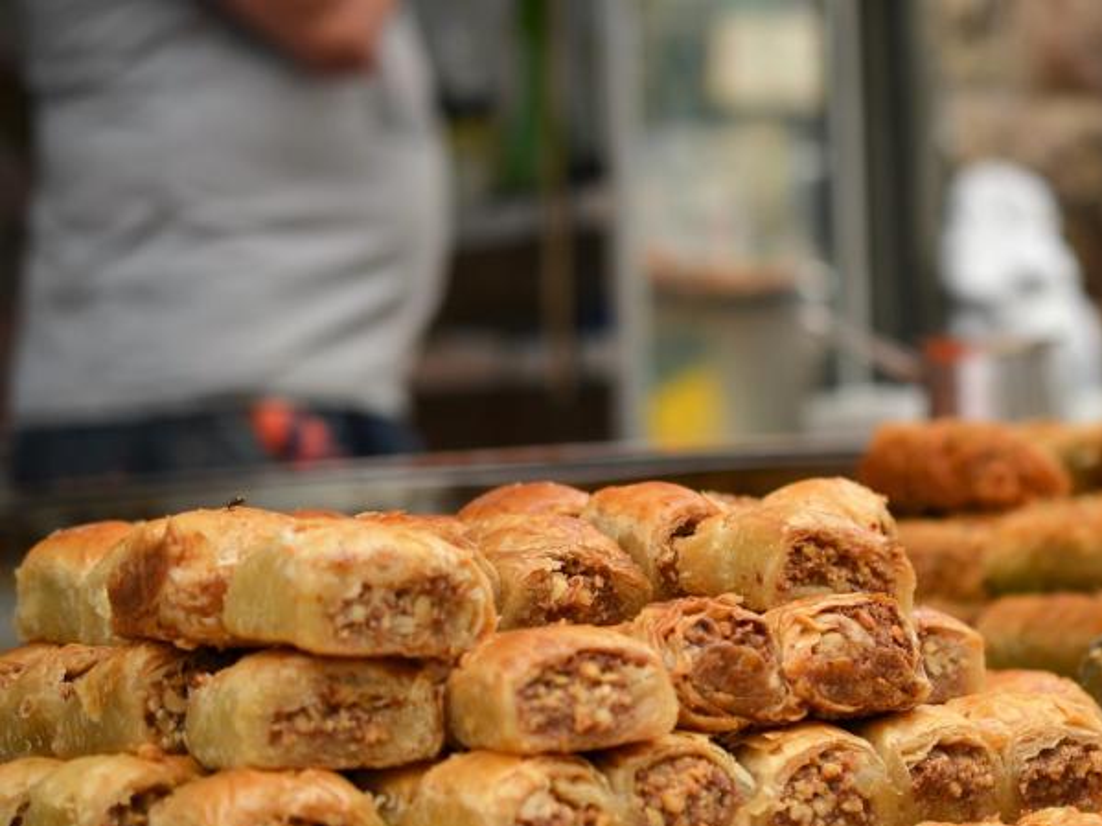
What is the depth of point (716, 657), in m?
1.077
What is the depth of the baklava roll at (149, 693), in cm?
108.6
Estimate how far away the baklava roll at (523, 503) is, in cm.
116.3
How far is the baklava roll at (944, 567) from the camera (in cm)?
140.2
